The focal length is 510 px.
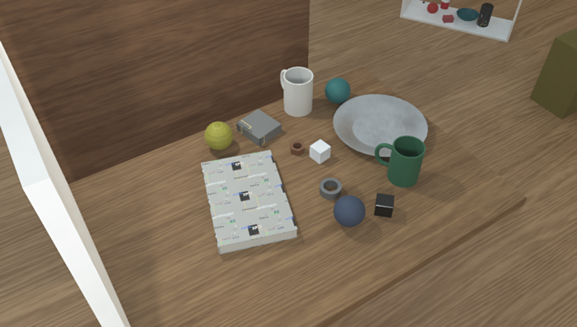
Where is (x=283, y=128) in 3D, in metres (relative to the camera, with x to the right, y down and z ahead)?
(-0.013, -0.087, 1.268)

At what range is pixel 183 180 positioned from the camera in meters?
1.15

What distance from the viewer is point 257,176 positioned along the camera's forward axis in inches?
44.10

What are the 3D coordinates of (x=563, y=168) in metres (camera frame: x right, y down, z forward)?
(1.170, 0.022, 2.182)

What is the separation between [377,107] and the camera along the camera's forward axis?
1309 millimetres

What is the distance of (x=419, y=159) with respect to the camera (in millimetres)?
1075

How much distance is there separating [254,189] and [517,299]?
1.16 meters

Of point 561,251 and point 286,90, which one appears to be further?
point 561,251

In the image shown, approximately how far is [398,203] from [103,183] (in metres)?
0.65

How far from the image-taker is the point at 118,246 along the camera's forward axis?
1.03 meters

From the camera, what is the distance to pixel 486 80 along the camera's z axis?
8.569 ft

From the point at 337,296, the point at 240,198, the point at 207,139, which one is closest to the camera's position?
the point at 337,296

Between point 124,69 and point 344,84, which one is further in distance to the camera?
point 124,69

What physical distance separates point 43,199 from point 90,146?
113.0 cm

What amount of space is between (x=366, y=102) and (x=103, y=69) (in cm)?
69.0

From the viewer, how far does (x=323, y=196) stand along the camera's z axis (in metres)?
1.11

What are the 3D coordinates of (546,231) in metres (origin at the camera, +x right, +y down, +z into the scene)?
(0.984, 0.261, 1.952)

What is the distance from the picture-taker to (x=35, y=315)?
5.655 ft

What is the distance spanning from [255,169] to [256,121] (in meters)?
0.16

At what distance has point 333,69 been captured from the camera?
105.85 inches

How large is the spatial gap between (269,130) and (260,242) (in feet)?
1.02

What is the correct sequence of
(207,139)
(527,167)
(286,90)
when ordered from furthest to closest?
(527,167), (286,90), (207,139)
